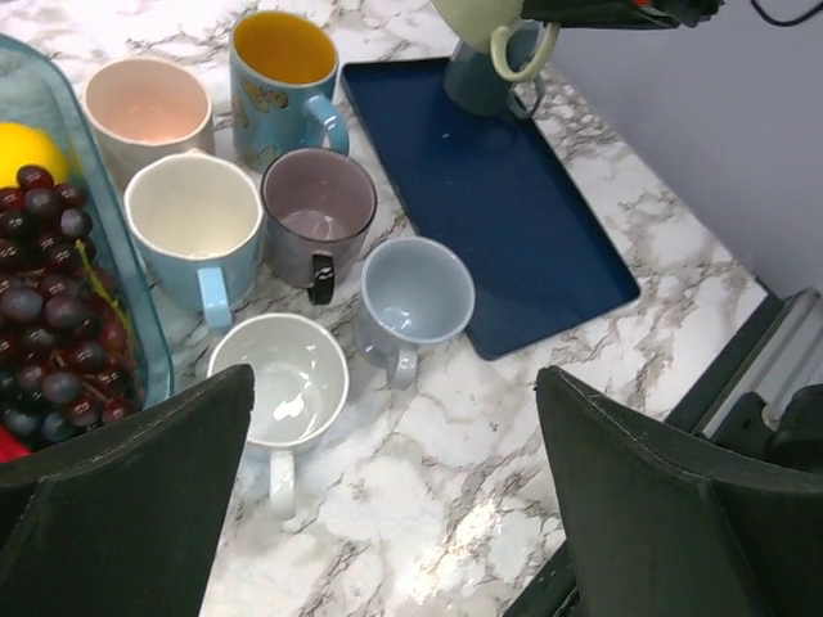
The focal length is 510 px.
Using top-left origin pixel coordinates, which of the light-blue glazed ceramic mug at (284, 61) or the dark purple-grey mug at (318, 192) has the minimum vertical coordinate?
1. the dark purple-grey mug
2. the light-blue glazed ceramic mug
2
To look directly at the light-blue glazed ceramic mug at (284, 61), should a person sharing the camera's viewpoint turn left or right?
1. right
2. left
2
